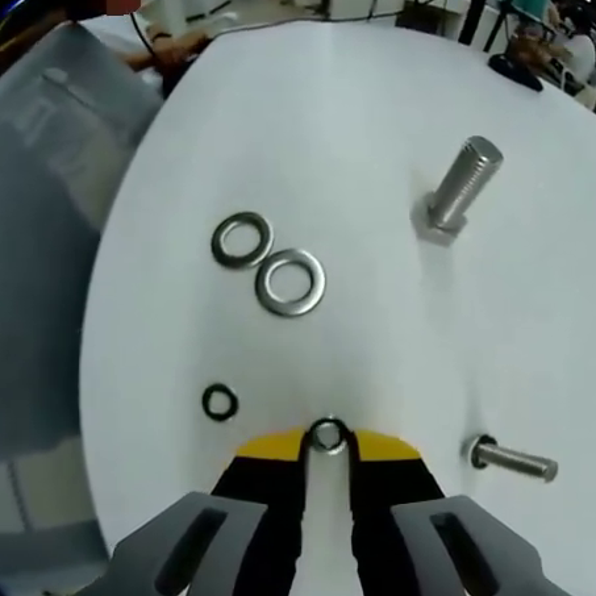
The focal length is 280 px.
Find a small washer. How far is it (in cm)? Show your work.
Pixel: (291, 257)
Endpoints: (255, 282), (324, 282)
Span in pixels = 324 - 255 = 69 px
Physical span ≈ 3.4 cm
Distance = focal length × physical span / span in pixels = 280 × 3.4 / 69 = 13.8 cm
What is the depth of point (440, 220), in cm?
13.5
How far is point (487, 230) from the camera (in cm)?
15.0
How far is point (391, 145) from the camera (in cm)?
16.6
